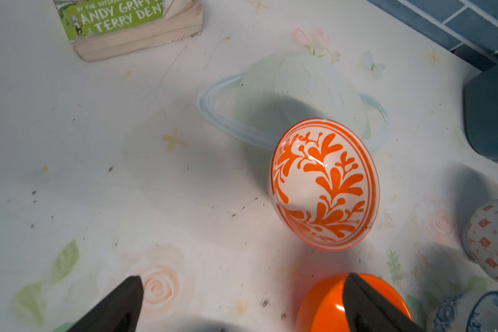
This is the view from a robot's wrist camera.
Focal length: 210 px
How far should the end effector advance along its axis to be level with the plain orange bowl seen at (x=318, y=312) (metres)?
0.036 m

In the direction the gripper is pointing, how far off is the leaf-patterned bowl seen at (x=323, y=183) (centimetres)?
13.8 cm

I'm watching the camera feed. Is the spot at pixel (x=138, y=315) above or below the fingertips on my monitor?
below

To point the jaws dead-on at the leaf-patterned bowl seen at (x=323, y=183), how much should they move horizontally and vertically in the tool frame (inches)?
3.7 in right and 1.7 in down

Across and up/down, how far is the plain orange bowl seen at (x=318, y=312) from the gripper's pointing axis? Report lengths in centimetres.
6.3 cm right and 9.2 cm down

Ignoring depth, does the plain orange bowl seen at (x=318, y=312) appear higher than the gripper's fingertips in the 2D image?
no

